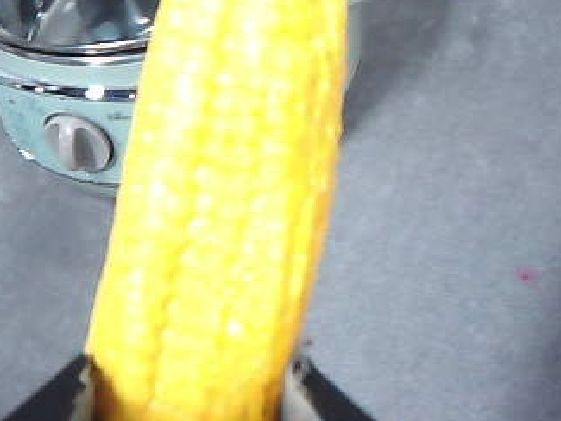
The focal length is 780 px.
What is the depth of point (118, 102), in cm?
39.6
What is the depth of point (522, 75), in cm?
50.0
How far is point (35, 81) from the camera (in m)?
0.408
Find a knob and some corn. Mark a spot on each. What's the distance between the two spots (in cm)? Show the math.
Knob: at (76, 140), depth ≈ 41.2 cm
Corn: at (230, 157), depth ≈ 11.5 cm
Offset across the image ≈ 7.7 cm
Depth offset = 41.2 − 11.5 = 29.7 cm
Straight-line distance = √(offset across the image² + depth offset²) = √(7.7² + 29.7²) = 30.7 cm
